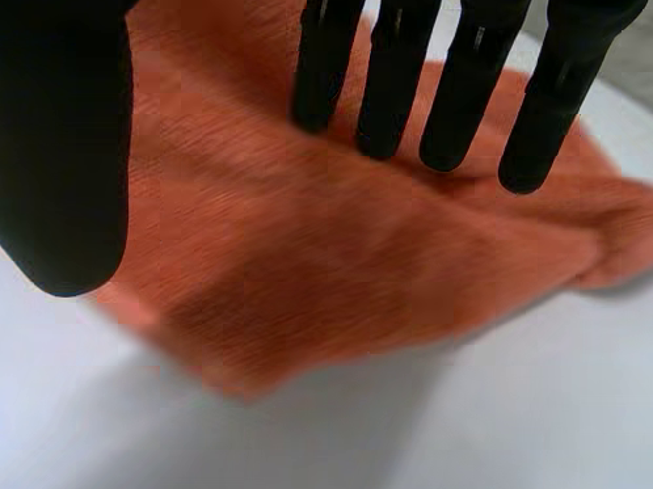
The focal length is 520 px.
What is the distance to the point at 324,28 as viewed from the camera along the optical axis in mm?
139

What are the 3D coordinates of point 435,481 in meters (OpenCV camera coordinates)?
(0.046, 0.099, 0.212)

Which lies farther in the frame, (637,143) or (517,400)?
(637,143)

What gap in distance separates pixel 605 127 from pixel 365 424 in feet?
1.42

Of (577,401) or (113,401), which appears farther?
(577,401)

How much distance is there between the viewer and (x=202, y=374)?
0.719ft

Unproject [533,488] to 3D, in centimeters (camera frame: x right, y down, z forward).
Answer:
(8.9, 10.5, 22.0)

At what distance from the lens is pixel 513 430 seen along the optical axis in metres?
0.23

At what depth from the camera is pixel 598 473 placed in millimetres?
230

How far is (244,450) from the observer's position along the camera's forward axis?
20.5cm

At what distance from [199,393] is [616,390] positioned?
20.6cm

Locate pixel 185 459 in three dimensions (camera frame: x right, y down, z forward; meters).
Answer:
(-0.055, 0.084, 0.199)

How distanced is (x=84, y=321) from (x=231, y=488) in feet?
0.32

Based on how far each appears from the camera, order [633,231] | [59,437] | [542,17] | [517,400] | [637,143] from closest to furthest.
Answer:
[59,437], [517,400], [633,231], [637,143], [542,17]

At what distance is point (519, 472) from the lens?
222 millimetres

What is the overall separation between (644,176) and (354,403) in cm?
38.7

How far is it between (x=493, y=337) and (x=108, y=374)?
0.604 feet

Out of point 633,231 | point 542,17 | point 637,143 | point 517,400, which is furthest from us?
point 542,17

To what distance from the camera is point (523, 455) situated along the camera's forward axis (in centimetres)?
22.8

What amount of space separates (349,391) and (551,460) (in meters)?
0.10

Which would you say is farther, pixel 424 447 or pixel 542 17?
pixel 542 17

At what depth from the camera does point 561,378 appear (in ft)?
0.84

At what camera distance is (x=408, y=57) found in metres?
0.14
